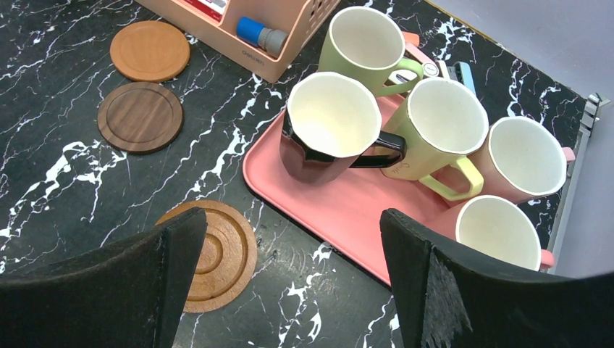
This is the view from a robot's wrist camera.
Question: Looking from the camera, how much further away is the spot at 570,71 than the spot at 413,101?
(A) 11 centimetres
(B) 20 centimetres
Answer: B

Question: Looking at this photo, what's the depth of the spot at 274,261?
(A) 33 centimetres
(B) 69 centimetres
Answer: A

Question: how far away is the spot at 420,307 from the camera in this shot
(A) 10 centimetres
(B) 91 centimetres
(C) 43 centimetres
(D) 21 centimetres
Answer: A

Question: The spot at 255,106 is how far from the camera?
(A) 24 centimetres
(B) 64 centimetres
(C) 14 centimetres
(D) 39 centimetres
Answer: D

